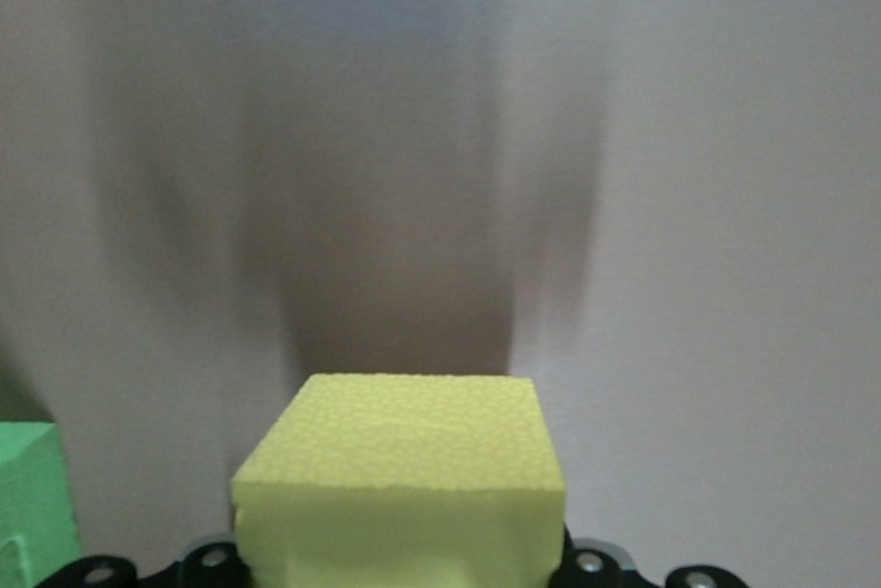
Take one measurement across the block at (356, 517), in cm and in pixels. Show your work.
Physical size ≈ 5.8 cm
Edges: (237, 517), (563, 517)
Size in pixels = 563 - 237 = 326 px
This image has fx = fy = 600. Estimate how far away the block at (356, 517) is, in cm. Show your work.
Depth = focal length × physical size / size in pixels = 600 × 5.8 / 326 = 10.7 cm
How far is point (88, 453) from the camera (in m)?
0.195
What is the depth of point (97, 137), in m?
0.168
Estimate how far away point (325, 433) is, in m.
0.122
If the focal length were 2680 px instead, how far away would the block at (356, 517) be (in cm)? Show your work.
Depth = focal length × physical size / size in pixels = 2680 × 5.8 / 326 = 47.7 cm
